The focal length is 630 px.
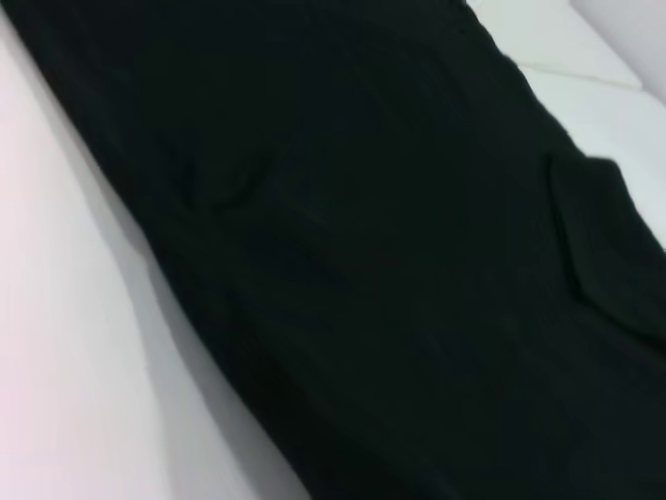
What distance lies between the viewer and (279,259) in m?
0.301

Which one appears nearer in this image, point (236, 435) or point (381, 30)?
point (236, 435)

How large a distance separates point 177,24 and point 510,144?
277 millimetres

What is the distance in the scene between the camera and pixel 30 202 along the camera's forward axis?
0.255 meters

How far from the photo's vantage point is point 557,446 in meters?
0.321

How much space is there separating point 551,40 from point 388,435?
0.664 m

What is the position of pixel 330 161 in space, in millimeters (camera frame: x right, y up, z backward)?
(3, 54, -372)

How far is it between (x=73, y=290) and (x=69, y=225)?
31 mm

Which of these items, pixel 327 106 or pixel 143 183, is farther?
pixel 327 106

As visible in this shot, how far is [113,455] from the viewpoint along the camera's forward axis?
0.691 feet

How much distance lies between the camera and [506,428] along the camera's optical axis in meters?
0.310

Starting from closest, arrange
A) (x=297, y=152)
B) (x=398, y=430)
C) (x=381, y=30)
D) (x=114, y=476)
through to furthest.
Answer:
(x=114, y=476) < (x=398, y=430) < (x=297, y=152) < (x=381, y=30)

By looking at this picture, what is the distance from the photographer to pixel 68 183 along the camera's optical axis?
270 mm

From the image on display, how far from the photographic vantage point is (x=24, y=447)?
19.9 cm

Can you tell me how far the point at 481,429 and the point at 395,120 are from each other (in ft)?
0.751

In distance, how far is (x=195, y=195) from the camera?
297mm

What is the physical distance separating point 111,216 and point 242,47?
0.575 feet

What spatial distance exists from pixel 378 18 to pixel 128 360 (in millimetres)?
403

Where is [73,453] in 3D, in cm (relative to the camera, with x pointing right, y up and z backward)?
(-8.1, -6.4, -20.5)

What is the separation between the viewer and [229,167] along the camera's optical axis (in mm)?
322

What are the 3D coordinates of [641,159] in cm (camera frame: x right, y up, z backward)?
(33.6, 10.0, -68.2)

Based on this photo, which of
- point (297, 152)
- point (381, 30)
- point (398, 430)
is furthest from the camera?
point (381, 30)

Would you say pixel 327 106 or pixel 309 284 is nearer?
pixel 309 284
